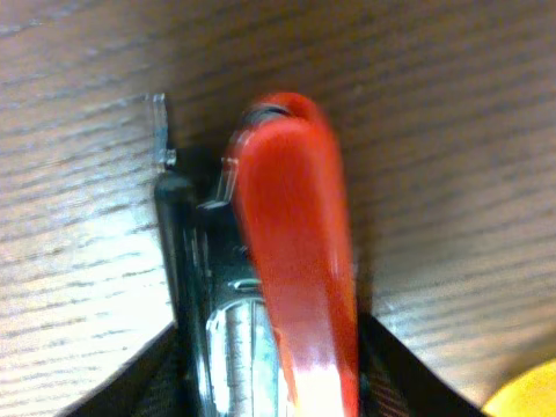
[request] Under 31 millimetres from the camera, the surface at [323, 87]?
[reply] No
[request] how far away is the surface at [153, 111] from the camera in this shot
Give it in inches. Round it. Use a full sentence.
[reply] The surface at [153, 111] appears at a camera distance of 3 inches.
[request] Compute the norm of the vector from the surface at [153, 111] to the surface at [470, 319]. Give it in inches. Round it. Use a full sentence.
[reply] The real-world distance between the surface at [153, 111] and the surface at [470, 319] is approximately 4 inches.
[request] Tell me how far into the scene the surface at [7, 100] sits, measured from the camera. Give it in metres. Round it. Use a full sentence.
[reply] The camera sees the surface at [7, 100] at a depth of 0.07 metres.
